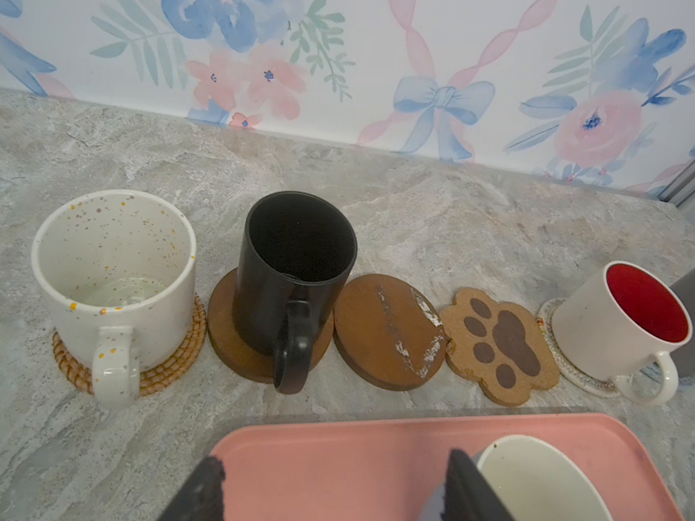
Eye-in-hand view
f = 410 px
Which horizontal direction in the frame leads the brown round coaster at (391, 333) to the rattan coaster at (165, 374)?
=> Left
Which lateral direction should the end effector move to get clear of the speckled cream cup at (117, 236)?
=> Right
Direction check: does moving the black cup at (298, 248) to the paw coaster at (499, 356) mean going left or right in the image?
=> Right
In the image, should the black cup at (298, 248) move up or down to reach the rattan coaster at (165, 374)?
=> Down
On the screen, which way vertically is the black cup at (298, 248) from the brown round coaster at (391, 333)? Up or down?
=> Up
